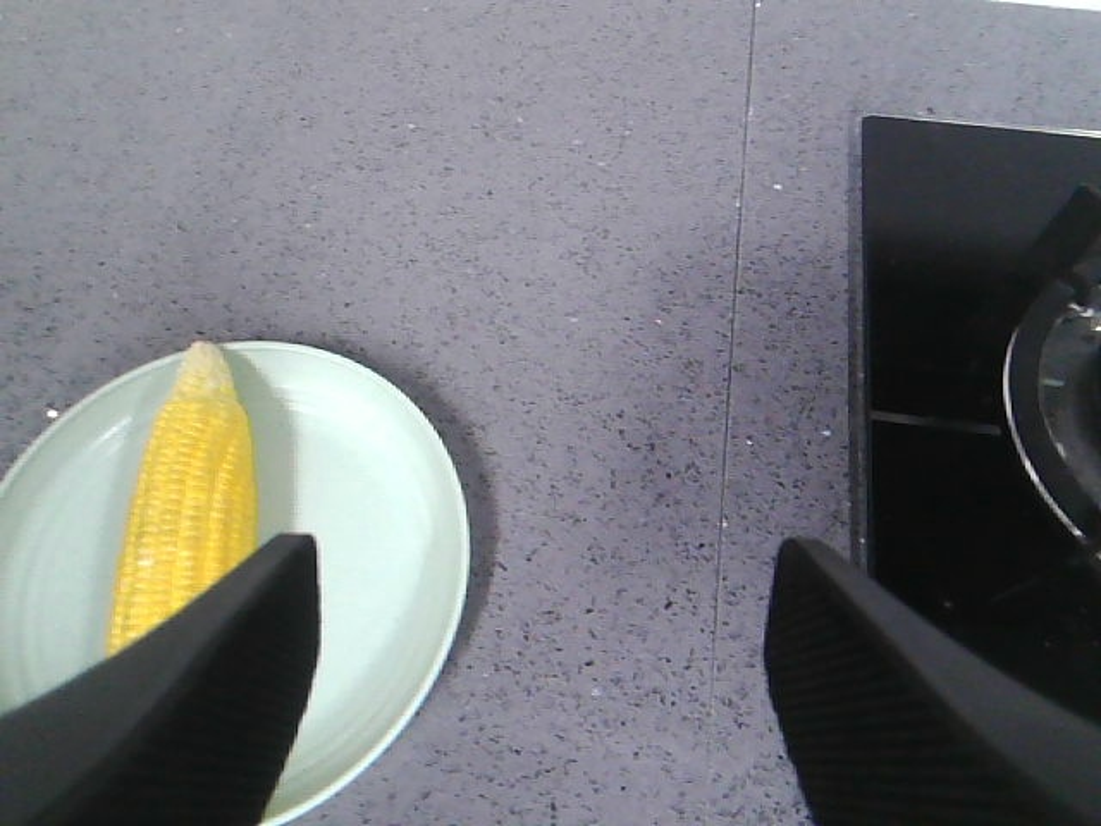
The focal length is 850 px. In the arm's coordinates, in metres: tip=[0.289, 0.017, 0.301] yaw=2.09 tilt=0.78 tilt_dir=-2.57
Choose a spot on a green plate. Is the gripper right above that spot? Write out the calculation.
Green plate: pixel (372, 518)
Where the gripper would land: (557, 696)
Error right in the image ≈ -0.078 m
Error up in the image ≈ 0.069 m
Image right, in the arm's axes = (cos(yaw), sin(yaw)) = (cos(2.09), sin(2.09)) = (-0.496, 0.868)
Image up, in the arm's axes = (-sin(yaw), cos(yaw)) = (-0.868, -0.496)
Move = error right × image right + error up × image up = -0.078 × (-0.496, 0.868) + 0.069 × (-0.868, -0.496) = (-0.021, -0.102) m
Goal = tip + move = (0.289, 0.017) + (-0.021, -0.102) = (0.268, -0.085) m
Length of the move = √((-0.021)² + (-0.102)²) = 0.104 m
Lined up (within 0.02 m)? 0.104 ≥ 0.02, so no
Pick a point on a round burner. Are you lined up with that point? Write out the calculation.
Round burner: pixel (1060, 415)
Where the gripper would land: (557, 696)
Error right in the image ≈ 0.213 m
Error up in the image ≈ 0.115 m
Image right, in the arm's axes = (cos(yaw), sin(yaw)) = (cos(2.09), sin(2.09)) = (-0.496, 0.868)
Image up, in the arm's axes = (-sin(yaw), cos(yaw)) = (-0.868, -0.496)
Move = error right × image right + error up × image up = 0.213 × (-0.496, 0.868) + 0.115 × (-0.868, -0.496) = (-0.205, 0.128) m
Goal = tip + move = (0.289, 0.017) + (-0.205, 0.128) = (0.084, 0.145) m
Length of the move = √((-0.205)² + 0.128²) = 0.242 m
Lined up (within 0.02 m)? 0.242 ≥ 0.02, so no
